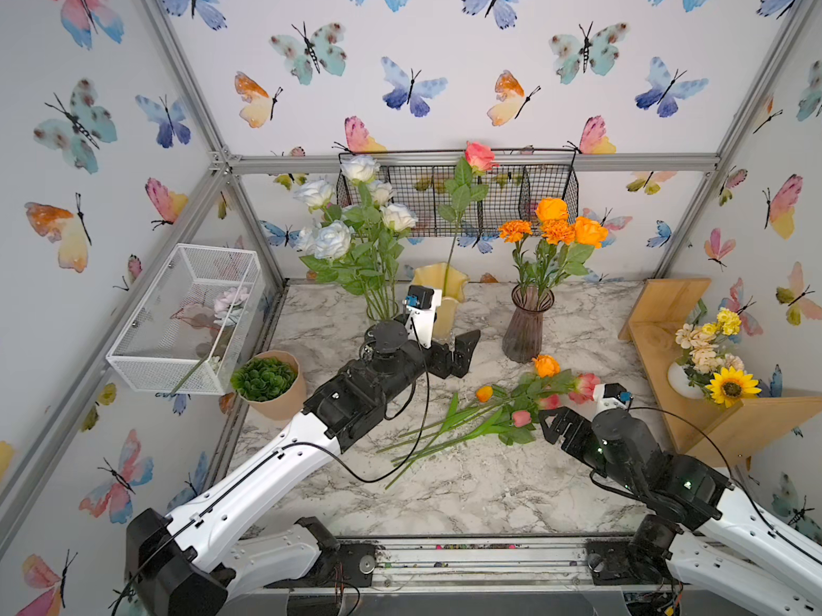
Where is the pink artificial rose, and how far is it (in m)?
(465, 185), 0.852 m
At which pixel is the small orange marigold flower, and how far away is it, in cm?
(512, 231), 84.9 cm
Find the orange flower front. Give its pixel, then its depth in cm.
(554, 231), 81.9 cm
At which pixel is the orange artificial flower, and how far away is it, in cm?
(589, 234), 81.4 cm
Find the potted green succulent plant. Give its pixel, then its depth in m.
(272, 383), 0.877 m
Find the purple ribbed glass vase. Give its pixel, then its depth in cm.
(522, 338), 99.7 cm
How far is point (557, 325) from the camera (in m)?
1.136
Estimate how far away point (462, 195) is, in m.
0.862
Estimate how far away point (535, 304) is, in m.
0.950
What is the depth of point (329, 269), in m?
0.843
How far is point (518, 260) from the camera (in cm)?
90.1
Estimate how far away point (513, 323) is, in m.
0.971
